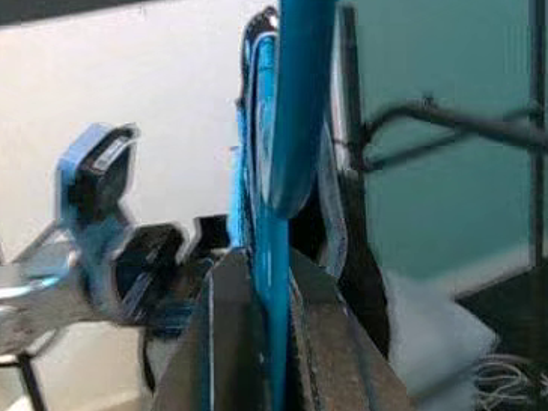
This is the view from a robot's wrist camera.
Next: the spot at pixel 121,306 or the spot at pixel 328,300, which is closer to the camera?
the spot at pixel 328,300
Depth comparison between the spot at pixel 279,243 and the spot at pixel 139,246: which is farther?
the spot at pixel 139,246
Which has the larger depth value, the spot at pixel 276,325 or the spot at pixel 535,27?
the spot at pixel 535,27
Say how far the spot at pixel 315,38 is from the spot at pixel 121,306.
345 mm
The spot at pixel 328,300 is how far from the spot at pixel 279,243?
11 mm
